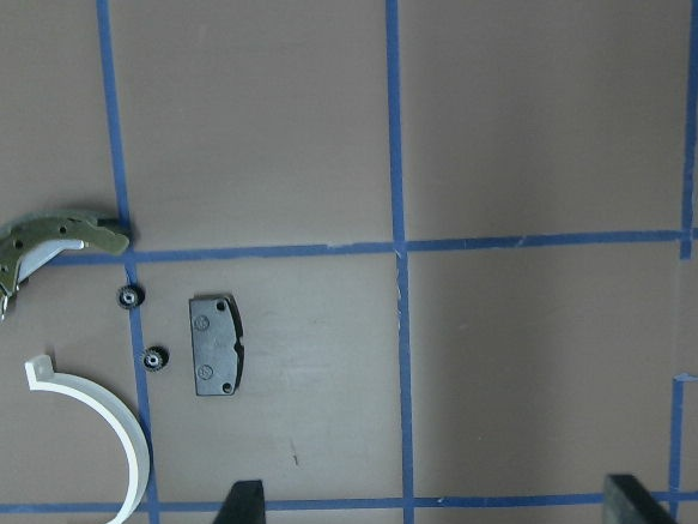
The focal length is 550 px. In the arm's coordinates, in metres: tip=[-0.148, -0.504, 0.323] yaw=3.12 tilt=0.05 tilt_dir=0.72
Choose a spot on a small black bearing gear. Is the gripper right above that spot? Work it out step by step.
Small black bearing gear: at (156, 356)
Going straight down, the gripper lands at: (415, 301)
Gap right in the picture ~ -0.230 m
Gap up in the picture ~ -0.048 m
Picture right, in the arm's axes = (cos(yaw), sin(yaw)) = (cos(3.12), sin(3.12)) = (-1.000, 0.022)
Picture up, in the arm's axes = (-sin(yaw), cos(yaw)) = (-0.022, -1.000)
Move = gap right * picture right + gap up * picture up = -0.230 * (-1.000, 0.022) + (-0.048) * (-0.022, -1.000) = (0.231, 0.043) m
Goal = tip + move = (-0.148, -0.504) + (0.231, 0.043) = (0.083, -0.461) m
Distance to move = sqrt(0.231**2 + 0.043**2) = 0.235 m
Lined up (within 0.02 m)? 0.235 >= 0.02, so no
